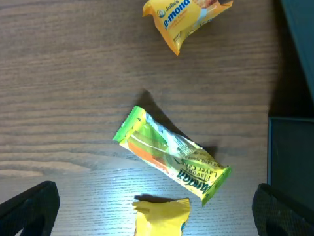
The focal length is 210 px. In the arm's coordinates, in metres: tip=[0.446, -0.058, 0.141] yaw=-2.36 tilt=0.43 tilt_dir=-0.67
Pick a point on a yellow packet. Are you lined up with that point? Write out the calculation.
Yellow packet: pixel (163, 214)
Spot straight below the gripper: (160, 148)
Offset right in the image ≈ 0.004 m
Offset up in the image ≈ -0.073 m
Image right, in the arm's axes = (cos(yaw), sin(yaw)) = (cos(-2.36), sin(-2.36)) = (-0.710, -0.704)
Image up, in the arm's axes = (-sin(yaw), cos(yaw)) = (0.704, -0.710)
Move = offset right × image right + offset up × image up = 0.004 × (-0.710, -0.704) + (-0.073) × (0.704, -0.710) = (-0.054, 0.049) m
Target = tip + move = (0.446, -0.058) + (-0.054, 0.049) = (0.392, -0.009) m
Length of the move = √((-0.054)² + 0.049²) = 0.073 m
Lined up (within 0.02 m)? 0.073 ≥ 0.02, so no
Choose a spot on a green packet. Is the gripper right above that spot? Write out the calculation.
Green packet: pixel (171, 155)
Spot straight below the gripper: (160, 148)
Offset right in the image ≈ 0.013 m
Offset up in the image ≈ -0.008 m
Image right, in the arm's axes = (cos(yaw), sin(yaw)) = (cos(-2.36), sin(-2.36)) = (-0.710, -0.704)
Image up, in the arm's axes = (-sin(yaw), cos(yaw)) = (0.704, -0.710)
Move = offset right × image right + offset up × image up = 0.013 × (-0.710, -0.704) + (-0.008) × (0.704, -0.710) = (-0.015, -0.003) m
Target = tip + move = (0.446, -0.058) + (-0.015, -0.003) = (0.431, -0.061) m
Length of the move = √((-0.015)² + (-0.003)²) = 0.015 m
Lined up (within 0.02 m)? 0.015 < 0.02, so yes
